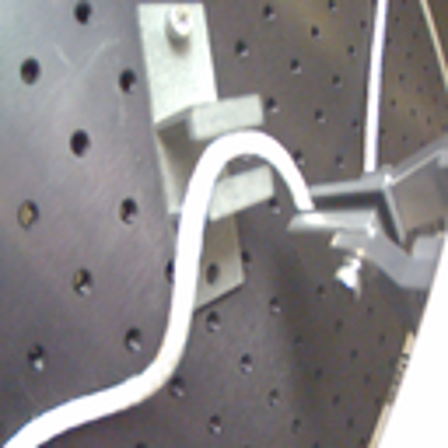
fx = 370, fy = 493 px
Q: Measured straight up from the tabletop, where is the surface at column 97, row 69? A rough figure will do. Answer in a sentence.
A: Its height is 0 inches.
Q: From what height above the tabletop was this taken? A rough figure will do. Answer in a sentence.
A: The camera is at 5 inches.
